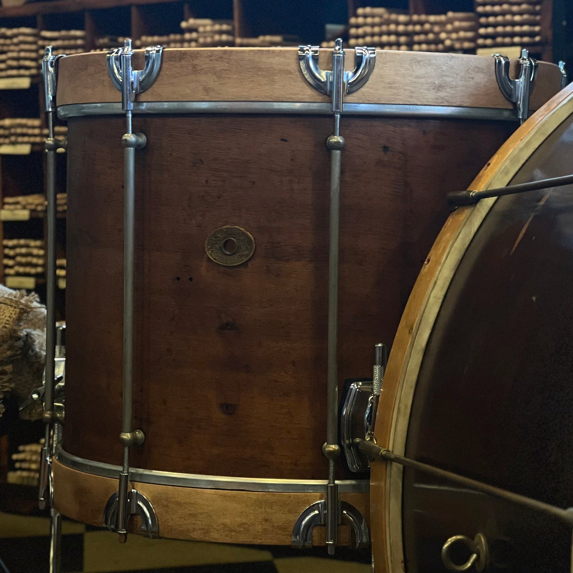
| the vintage wood drum near 252,269 - width (inches) | 15.8 |
| the metal tension rod near 131,142 depth estimate (inches) | 30.2 |
| longest side of the metal tension rod near 131,142 (inches) | 14.9 |
